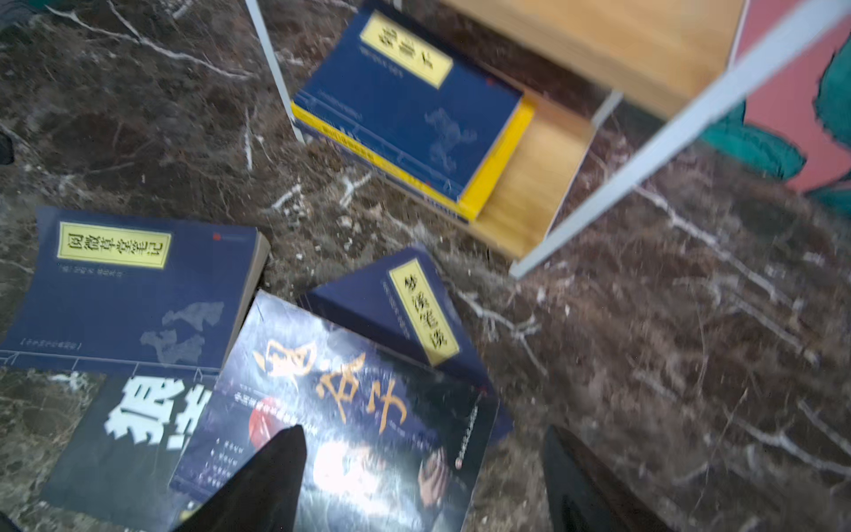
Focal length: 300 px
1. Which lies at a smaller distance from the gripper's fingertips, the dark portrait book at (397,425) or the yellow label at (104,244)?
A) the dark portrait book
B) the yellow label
A
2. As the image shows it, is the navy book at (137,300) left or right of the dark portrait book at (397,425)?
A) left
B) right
A
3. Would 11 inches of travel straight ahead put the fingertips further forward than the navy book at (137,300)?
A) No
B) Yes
B
